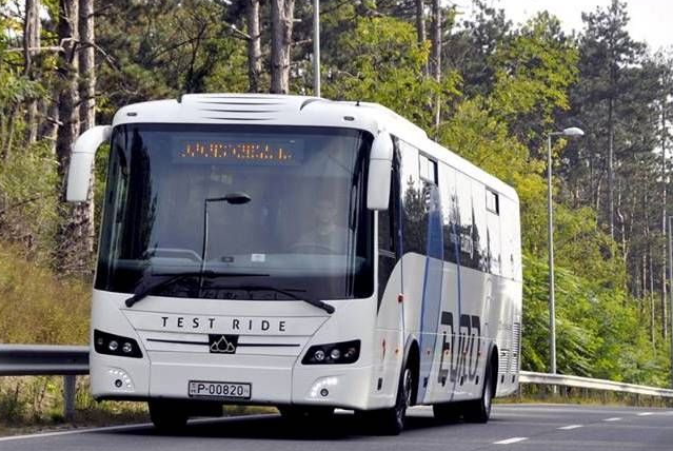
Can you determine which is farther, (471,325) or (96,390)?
(471,325)

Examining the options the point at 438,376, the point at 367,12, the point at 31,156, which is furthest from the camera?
the point at 367,12

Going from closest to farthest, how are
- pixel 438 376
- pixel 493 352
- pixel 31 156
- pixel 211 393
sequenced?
pixel 211 393, pixel 438 376, pixel 493 352, pixel 31 156

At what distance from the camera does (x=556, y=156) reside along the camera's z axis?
227 feet

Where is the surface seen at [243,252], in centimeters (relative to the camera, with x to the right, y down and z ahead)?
(-85, 25, 1786)

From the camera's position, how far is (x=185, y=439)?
57.7ft

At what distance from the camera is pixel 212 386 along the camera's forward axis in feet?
57.9

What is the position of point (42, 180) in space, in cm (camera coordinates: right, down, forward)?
(-481, -73, 3185)

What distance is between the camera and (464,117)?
61.3 meters

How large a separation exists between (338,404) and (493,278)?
8.42m

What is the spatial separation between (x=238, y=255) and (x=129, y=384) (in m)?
1.54

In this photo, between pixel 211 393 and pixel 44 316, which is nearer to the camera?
pixel 211 393

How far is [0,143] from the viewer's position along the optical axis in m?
32.1

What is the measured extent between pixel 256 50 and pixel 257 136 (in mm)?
25896

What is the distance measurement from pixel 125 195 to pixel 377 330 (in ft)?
8.80

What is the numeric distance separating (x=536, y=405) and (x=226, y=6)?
30.3m

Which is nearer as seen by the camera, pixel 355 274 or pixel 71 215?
pixel 355 274

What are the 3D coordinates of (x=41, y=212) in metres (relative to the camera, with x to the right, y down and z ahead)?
(-4.92, -0.22, 32.45)

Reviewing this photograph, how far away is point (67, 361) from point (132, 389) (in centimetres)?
257

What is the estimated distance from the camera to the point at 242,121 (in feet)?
60.5

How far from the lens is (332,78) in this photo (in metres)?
75.2

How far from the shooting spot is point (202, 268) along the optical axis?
703 inches

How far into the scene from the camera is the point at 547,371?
6282 centimetres
